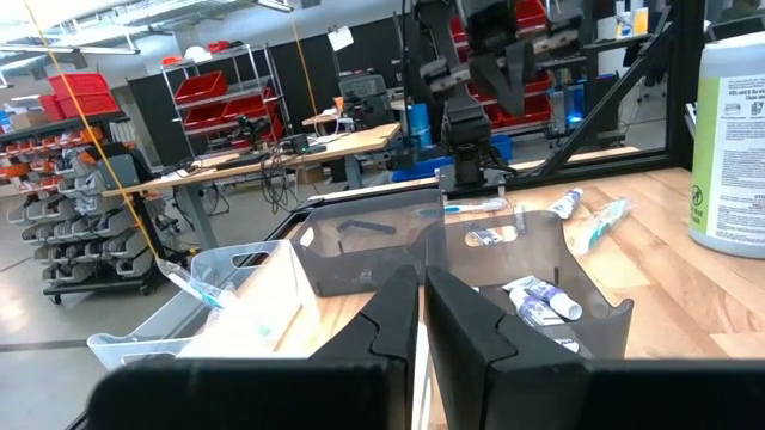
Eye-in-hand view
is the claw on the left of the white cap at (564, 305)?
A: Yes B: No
A
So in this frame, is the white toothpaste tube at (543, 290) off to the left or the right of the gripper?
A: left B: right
B
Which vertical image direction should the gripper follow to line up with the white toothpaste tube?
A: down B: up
A
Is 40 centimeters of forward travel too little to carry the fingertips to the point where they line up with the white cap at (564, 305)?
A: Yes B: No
B
